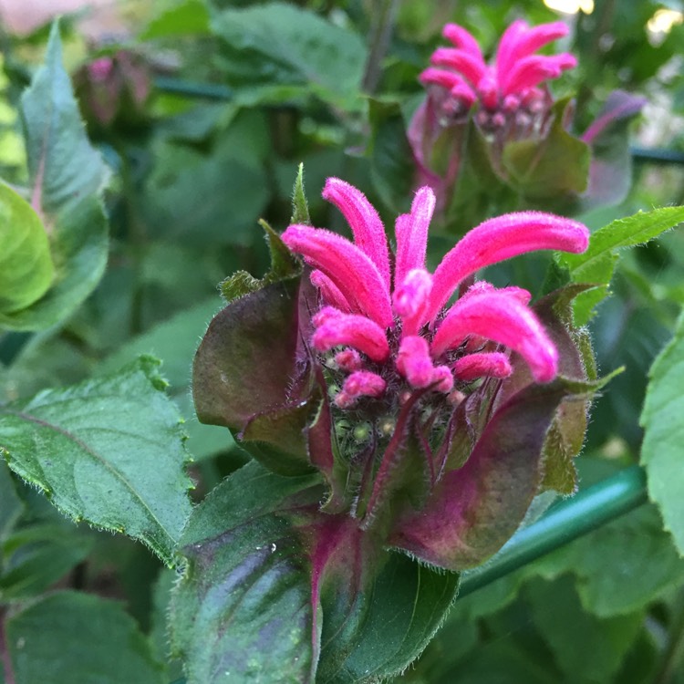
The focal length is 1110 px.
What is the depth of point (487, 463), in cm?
14.8
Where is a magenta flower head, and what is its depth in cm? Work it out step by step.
Pixel: (501, 78)
Opposite edges: (424, 84), (575, 64)
Span in pixels = sqrt((575 - 424)^2 + (84 - 64)^2) = 152 px
Real span ≈ 3.3 cm
Distance from the camera = focal length * real span / span in pixels = 1110 * 3.3 / 152 = 24.1 cm
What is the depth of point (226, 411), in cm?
15.3
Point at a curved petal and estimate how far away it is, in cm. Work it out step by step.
Pixel: (502, 248)
Opposite edges: (432, 281), (576, 221)
Span in pixels = sqrt((576 - 432)^2 + (281 - 221)^2) = 156 px
Real span ≈ 2.2 cm
Distance from the camera = focal length * real span / span in pixels = 1110 * 2.2 / 156 = 15.7 cm
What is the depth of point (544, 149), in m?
0.223
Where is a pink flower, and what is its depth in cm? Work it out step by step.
Pixel: (416, 305)
Opposite edges: (320, 297), (585, 248)
Span in pixels = sqrt((585 - 320)^2 + (297 - 248)^2) = 269 px
Real span ≈ 3.8 cm
Distance from the camera = focal length * real span / span in pixels = 1110 * 3.8 / 269 = 15.7 cm
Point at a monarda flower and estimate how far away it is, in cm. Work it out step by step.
Pixel: (404, 378)
Opposite edges: (223, 290), (576, 451)
Span in pixels = sqrt((576 - 223)^2 + (451 - 290)^2) = 388 px
Real span ≈ 5.3 cm
Distance from the camera = focal length * real span / span in pixels = 1110 * 5.3 / 388 = 15.2 cm
